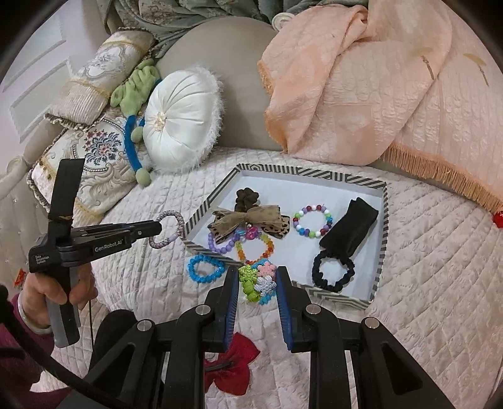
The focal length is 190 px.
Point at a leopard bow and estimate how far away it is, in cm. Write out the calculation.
Position in the image: (261, 216)
Opposite edges: (209, 224), (281, 216)
Span in pixels = sqrt((281 - 209)^2 + (224 - 216)^2) = 72 px
Physical span ≈ 12.9 cm
Depth = focal length * physical span / span in pixels = 190 * 12.9 / 72 = 34.0 cm
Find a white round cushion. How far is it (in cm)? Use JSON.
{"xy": [184, 108], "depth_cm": 46.8}
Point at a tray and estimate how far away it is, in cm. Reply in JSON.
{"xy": [292, 188], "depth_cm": 38.6}
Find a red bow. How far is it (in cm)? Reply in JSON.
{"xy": [231, 378], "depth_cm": 16.2}
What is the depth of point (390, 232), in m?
0.260
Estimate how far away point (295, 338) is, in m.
0.065
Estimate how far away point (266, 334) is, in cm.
21.8
